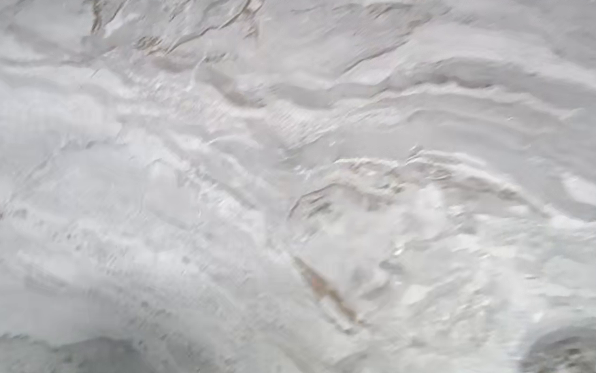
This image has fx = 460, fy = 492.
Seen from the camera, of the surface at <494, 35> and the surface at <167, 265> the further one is the surface at <494, 35>.
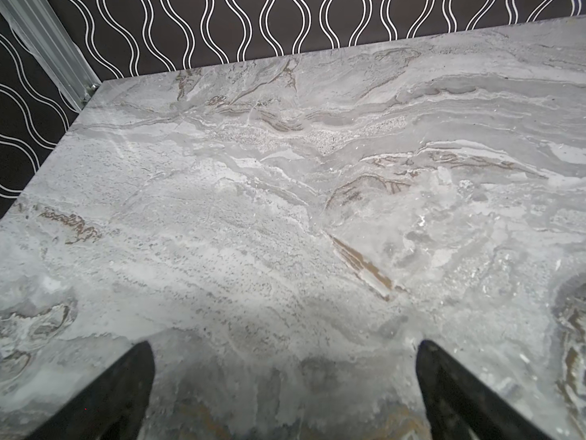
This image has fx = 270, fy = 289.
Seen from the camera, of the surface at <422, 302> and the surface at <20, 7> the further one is the surface at <20, 7>.
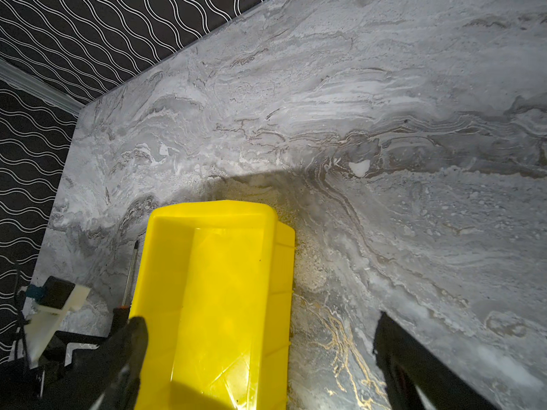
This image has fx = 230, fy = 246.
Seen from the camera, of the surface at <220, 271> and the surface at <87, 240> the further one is the surface at <87, 240>.
